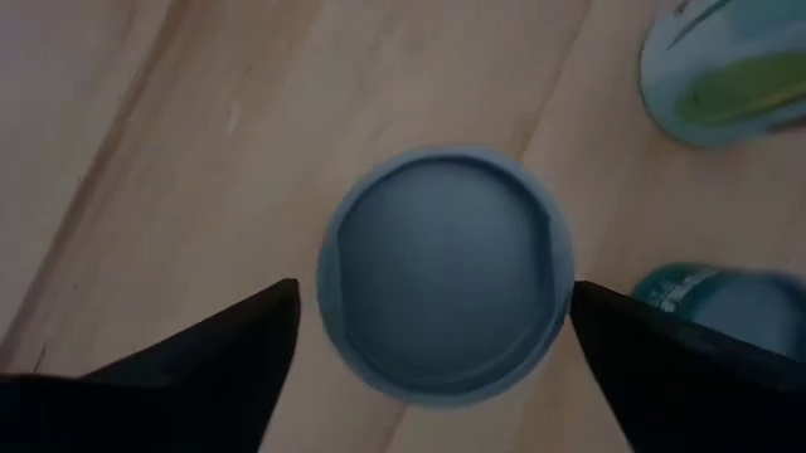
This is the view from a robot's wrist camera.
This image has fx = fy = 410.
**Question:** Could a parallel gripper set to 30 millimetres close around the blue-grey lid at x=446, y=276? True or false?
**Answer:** False.

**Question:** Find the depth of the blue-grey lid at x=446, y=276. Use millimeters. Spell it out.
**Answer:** One hundred five millimetres.

